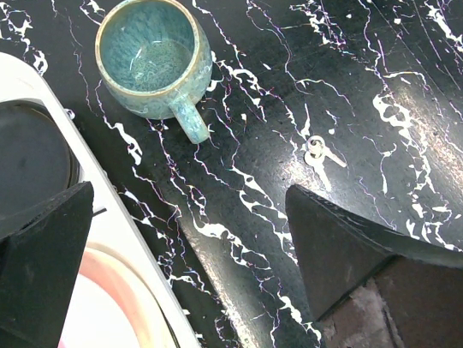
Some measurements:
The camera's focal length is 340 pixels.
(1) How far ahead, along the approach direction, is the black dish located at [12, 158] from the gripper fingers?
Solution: About 14.3 centimetres
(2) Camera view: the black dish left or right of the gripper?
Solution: Left
